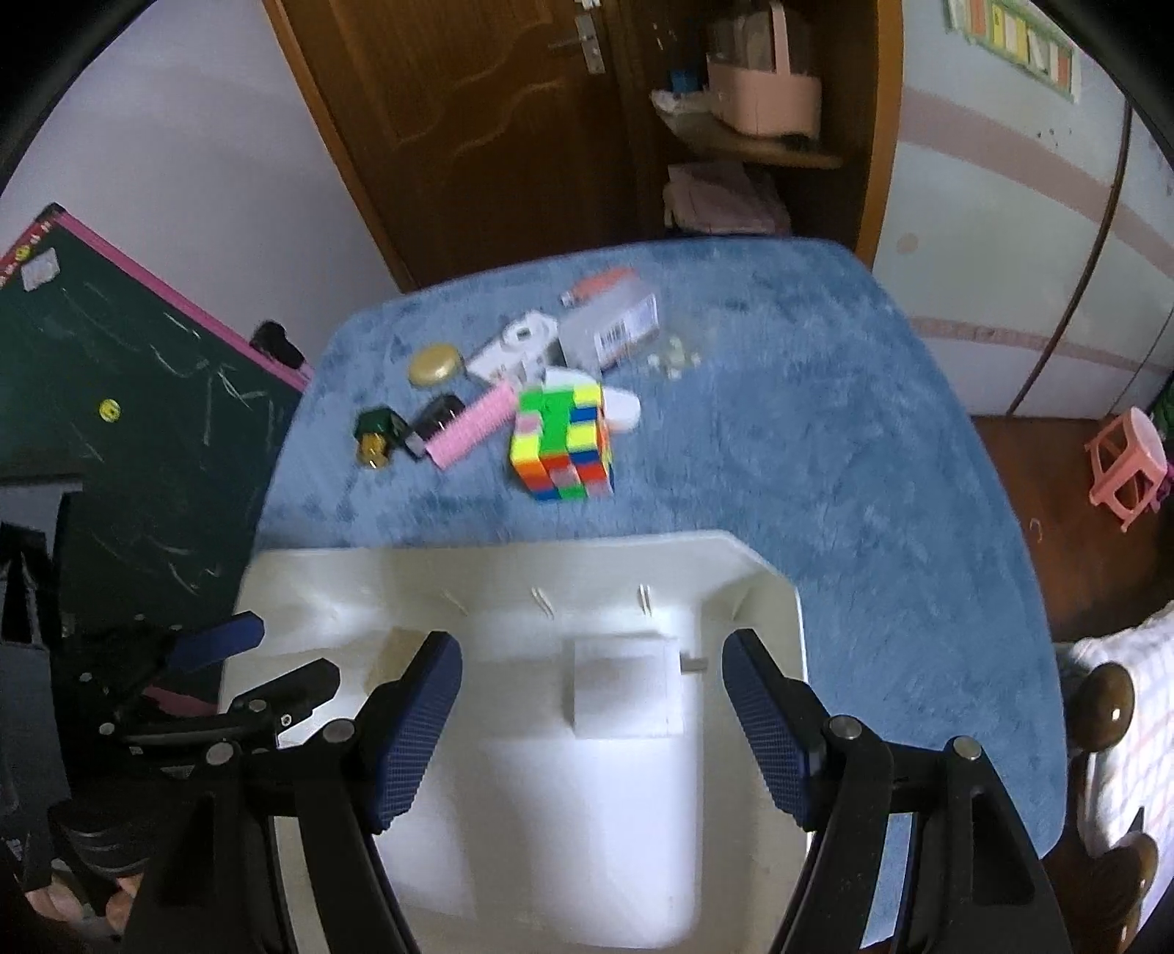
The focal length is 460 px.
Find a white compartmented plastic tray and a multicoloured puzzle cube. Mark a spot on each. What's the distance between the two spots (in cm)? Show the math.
White compartmented plastic tray: at (540, 836), depth ≈ 20.6 cm
Multicoloured puzzle cube: at (560, 448), depth ≈ 26.1 cm
Offset across the image ≈ 21.7 cm
Depth offset = 26.1 − 20.6 = 5.5 cm
Straight-line distance = √(offset across the image² + depth offset²) = √(21.7² + 5.5²) = 22.4 cm
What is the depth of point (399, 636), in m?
0.275
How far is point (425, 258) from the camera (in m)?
1.236
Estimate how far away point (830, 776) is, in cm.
6.6
